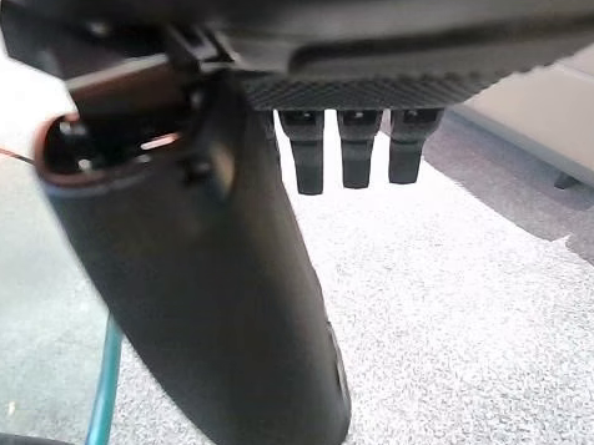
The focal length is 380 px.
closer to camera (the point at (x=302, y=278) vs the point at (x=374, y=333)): The point at (x=302, y=278).
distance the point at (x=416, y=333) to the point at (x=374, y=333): 5.8 cm.
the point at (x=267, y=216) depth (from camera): 7.3 cm.
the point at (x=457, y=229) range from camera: 66.0 cm.
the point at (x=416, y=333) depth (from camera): 52.4 cm.
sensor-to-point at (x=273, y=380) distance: 8.5 cm.
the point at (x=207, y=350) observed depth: 7.7 cm.
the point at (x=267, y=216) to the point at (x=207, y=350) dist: 3.0 cm.
